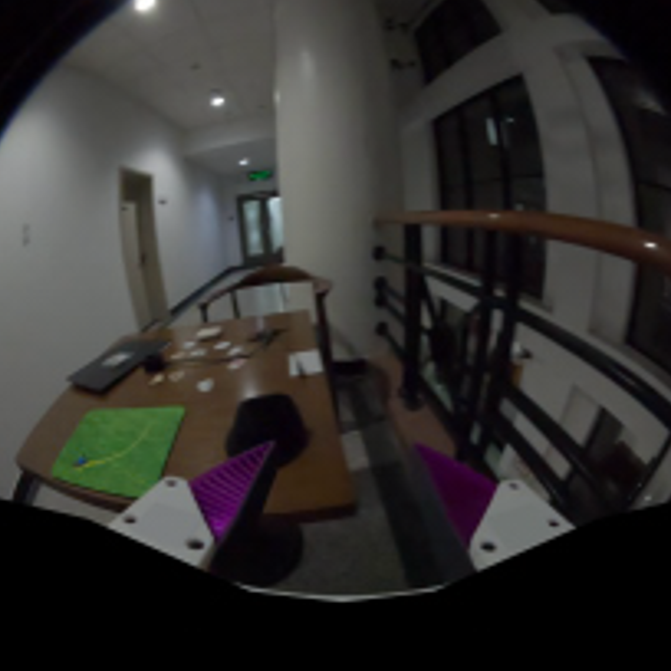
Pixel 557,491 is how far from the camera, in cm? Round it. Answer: I'd say 37 centimetres.
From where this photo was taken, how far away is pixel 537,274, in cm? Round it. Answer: Estimated at 346 centimetres.
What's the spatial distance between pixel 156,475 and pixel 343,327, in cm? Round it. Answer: About 158 centimetres.
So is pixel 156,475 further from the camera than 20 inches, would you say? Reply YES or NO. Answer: NO
